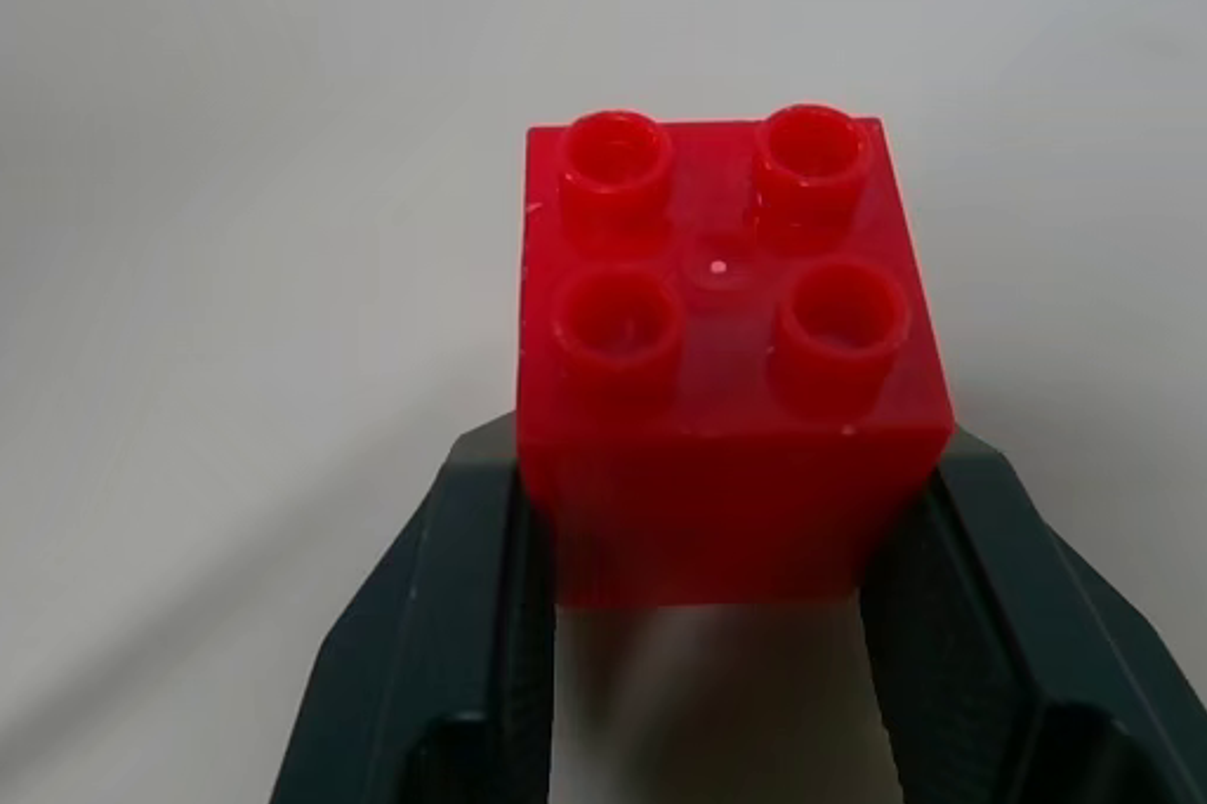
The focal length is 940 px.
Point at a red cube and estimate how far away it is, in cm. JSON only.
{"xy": [731, 399], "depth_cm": 6.8}
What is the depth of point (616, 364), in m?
0.066
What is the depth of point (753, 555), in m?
0.081
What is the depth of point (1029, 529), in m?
0.069
